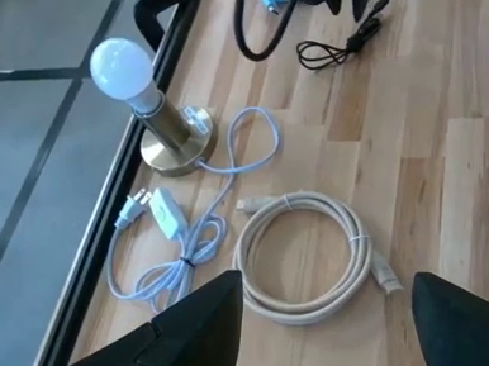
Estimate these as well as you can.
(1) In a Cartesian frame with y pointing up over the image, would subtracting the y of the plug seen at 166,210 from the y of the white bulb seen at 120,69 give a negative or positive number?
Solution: Positive
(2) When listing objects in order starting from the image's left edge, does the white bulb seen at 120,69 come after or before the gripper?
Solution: Before
